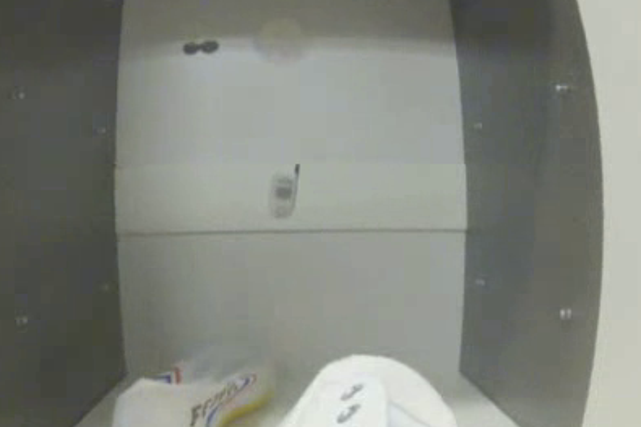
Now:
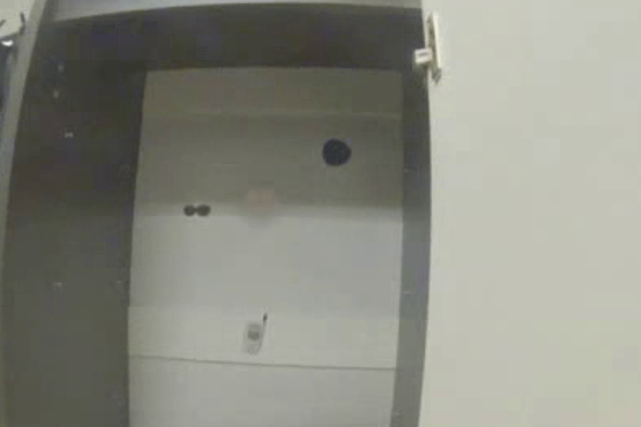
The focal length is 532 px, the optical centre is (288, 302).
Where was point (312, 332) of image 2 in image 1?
[359, 187]
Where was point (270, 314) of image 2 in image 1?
[303, 164]
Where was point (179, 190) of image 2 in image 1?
[176, 28]
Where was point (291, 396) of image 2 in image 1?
[338, 275]
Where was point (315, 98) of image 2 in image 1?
out of view
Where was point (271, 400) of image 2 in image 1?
[312, 281]
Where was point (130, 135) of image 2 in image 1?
out of view
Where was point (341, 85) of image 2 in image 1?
out of view
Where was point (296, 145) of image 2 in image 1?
out of view
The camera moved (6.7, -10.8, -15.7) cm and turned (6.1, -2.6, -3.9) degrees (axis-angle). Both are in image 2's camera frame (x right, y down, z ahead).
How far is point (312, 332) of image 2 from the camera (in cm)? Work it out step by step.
Match in image 1: (359, 187)
Lens distortion: too large to triangulate
Depth by eye ≈ 65.1 cm
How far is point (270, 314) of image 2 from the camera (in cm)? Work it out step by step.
Match in image 1: (303, 164)
Lens distortion: too large to triangulate
Depth by eye ≈ 65.4 cm
